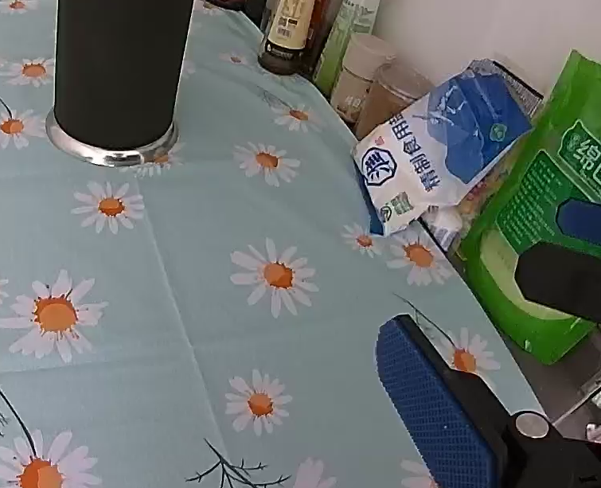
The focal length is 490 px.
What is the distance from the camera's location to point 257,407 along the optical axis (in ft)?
0.917

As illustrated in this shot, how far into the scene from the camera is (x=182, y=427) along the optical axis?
0.255 meters

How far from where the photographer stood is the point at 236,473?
0.248 meters

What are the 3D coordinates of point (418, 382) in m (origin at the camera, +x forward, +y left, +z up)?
(0.102, -0.026, -0.030)

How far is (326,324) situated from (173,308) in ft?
0.346

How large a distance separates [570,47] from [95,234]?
41.5 cm

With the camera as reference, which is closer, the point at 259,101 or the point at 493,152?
the point at 493,152

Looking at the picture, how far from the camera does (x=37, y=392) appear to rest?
0.772 ft

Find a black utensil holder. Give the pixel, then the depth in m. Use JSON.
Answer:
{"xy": [119, 56], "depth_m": 0.319}

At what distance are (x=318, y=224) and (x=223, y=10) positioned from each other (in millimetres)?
453

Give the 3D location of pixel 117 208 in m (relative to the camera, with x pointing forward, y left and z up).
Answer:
(0.348, 0.136, 0.025)

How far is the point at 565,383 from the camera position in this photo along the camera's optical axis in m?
0.372

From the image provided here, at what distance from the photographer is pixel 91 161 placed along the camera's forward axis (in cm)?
37.2

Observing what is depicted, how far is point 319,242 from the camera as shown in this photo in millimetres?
394

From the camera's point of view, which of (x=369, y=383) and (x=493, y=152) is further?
(x=493, y=152)

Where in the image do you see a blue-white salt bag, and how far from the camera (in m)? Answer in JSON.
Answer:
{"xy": [436, 147], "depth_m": 0.431}

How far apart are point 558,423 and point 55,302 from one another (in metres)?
0.389

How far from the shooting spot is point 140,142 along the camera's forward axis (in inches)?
15.28

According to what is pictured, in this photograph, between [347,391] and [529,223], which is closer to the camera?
[347,391]

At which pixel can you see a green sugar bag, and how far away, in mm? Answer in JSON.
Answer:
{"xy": [528, 208], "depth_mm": 369}

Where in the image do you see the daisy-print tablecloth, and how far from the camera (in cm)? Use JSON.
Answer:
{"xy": [181, 275], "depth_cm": 32.8}
